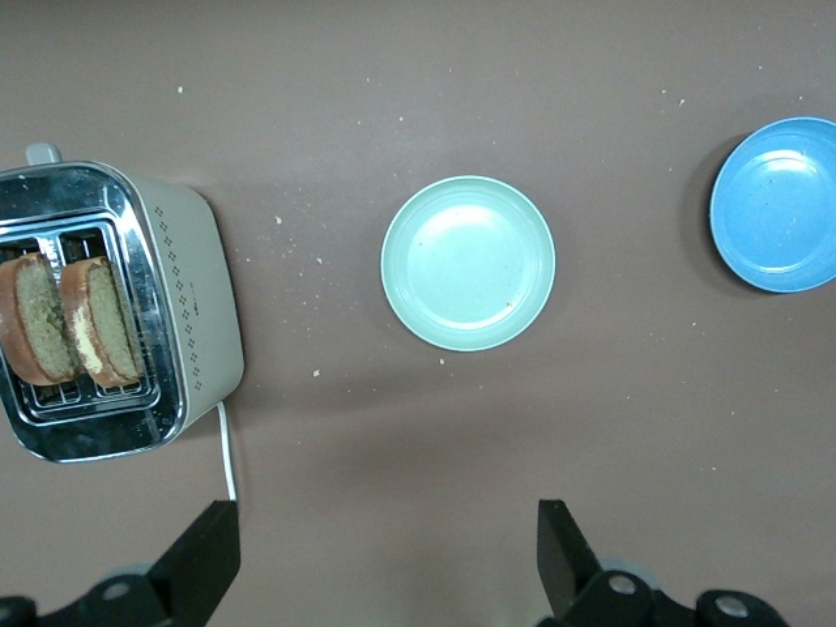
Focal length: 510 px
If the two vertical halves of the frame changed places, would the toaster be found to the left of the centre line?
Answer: No
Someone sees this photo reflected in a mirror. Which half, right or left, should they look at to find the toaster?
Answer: Right
